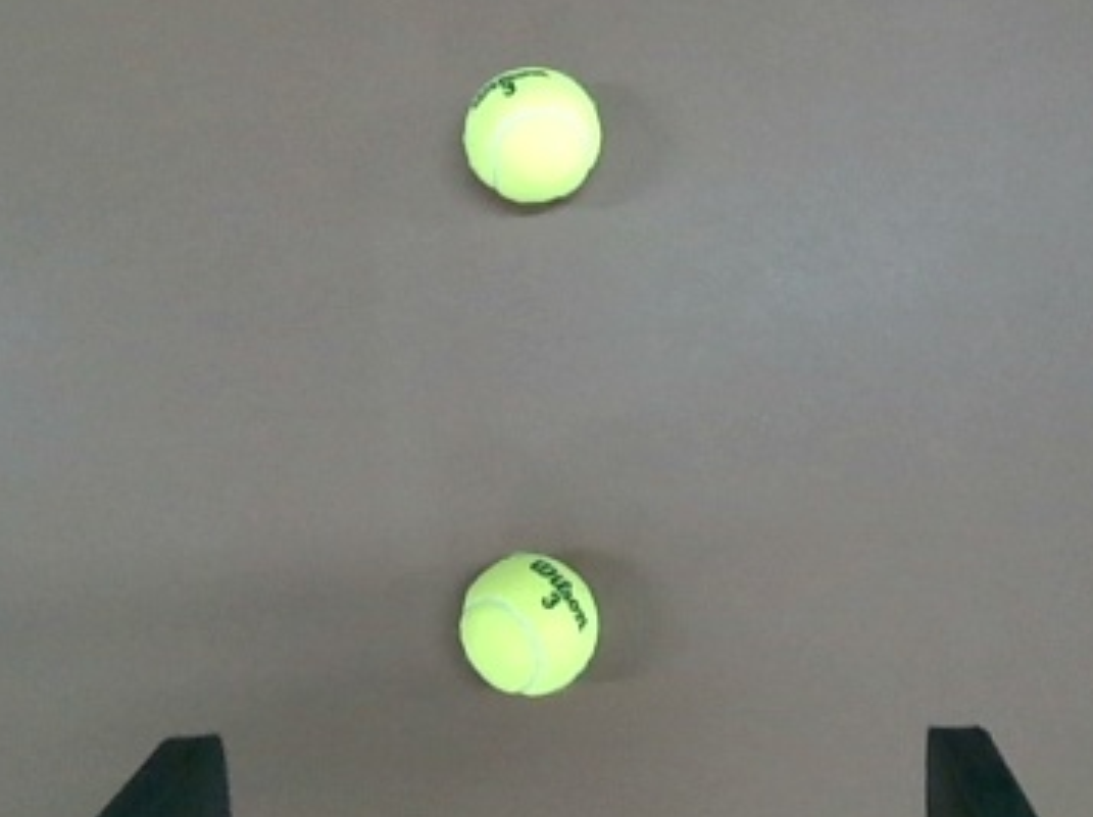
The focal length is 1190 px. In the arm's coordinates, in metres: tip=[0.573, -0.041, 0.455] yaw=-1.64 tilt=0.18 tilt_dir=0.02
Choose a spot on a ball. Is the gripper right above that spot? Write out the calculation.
Ball: pixel (531, 622)
Spot straight below the gripper: (644, 487)
Gap right in the picture ≈ -0.053 m
Gap up in the picture ≈ -0.058 m
Picture right, in the arm's axes = (cos(yaw), sin(yaw)) = (cos(-1.64), sin(-1.64)) = (-0.069, -0.998)
Picture up, in the arm's axes = (-sin(yaw), cos(yaw)) = (0.998, -0.069)
Move = gap right × picture right + gap up × picture up = -0.053 × (-0.069, -0.998) + (-0.058) × (0.998, -0.069) = (-0.054, 0.057) m
New position = tip + move = (0.573, -0.041) + (-0.054, 0.057) = (0.519, 0.016) m
Distance to move = √((-0.054)² + 0.057²) = 0.079 m
Lined up (within 0.02 m)? 0.079 ≥ 0.02, so no
